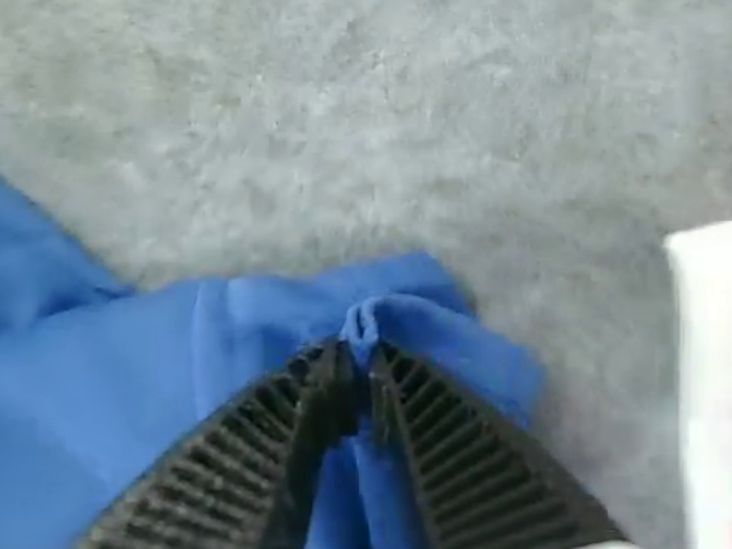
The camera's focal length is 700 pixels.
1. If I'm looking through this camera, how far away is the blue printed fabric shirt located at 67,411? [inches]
6.1 in
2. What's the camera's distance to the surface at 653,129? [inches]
5.8 in
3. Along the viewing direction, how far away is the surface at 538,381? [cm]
15.4 cm
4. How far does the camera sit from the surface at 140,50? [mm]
158 mm
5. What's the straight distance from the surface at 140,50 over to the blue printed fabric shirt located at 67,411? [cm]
8.0 cm
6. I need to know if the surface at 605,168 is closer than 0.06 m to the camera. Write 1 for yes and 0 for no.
0
